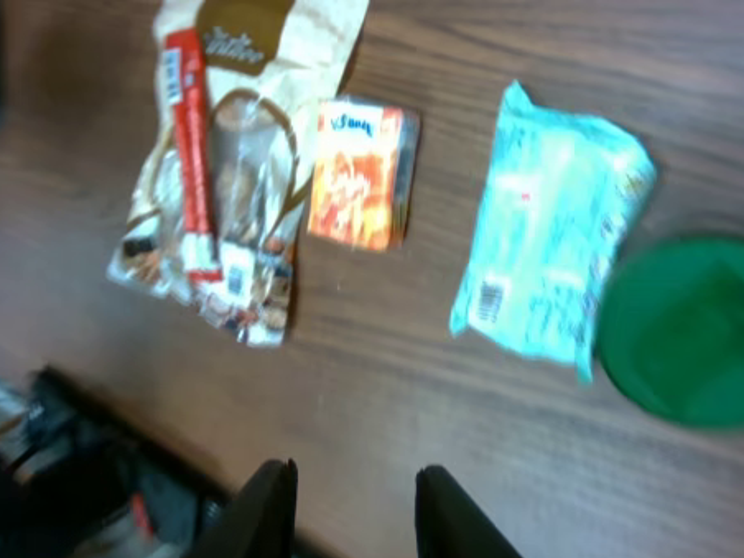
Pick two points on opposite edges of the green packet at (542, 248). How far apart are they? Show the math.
Actual span ≈ 11.6 cm
Edges: (510, 349), (586, 116)
Span in the image = √((586 − 510)² + (349 − 116)²) = 245 px
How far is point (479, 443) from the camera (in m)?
0.31
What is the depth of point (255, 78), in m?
0.31
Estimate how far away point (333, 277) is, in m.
0.34
